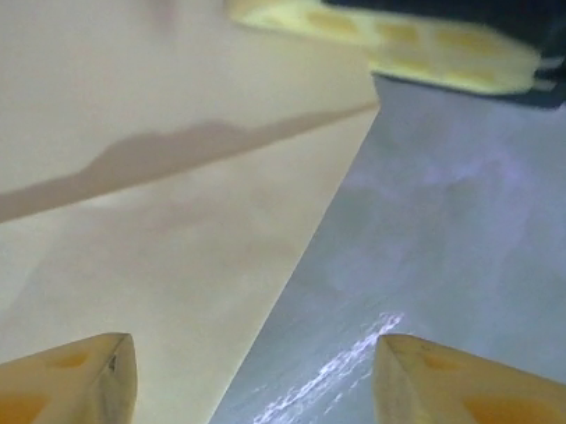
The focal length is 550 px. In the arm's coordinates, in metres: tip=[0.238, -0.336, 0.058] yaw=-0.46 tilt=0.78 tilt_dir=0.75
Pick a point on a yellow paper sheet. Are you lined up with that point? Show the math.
Yellow paper sheet: pixel (181, 261)
Where the gripper would land, going straight down: (195, 309)
Gap right in the image ~ -0.004 m
Gap up in the image ~ 0.012 m
Image right, in the arm's axes = (cos(yaw), sin(yaw)) = (cos(-0.46), sin(-0.46)) = (0.896, -0.444)
Image up, in the arm's axes = (-sin(yaw), cos(yaw)) = (0.444, 0.896)
Move = gap right * image right + gap up * image up = -0.004 * (0.896, -0.444) + 0.012 * (0.444, 0.896) = (0.002, 0.013) m
New position = tip + move = (0.238, -0.336) + (0.002, 0.013) = (0.240, -0.323) m
Distance to move = sqrt(0.002**2 + 0.013**2) = 0.013 m
Lined up (within 0.02 m)? 0.013 < 0.02, so yes
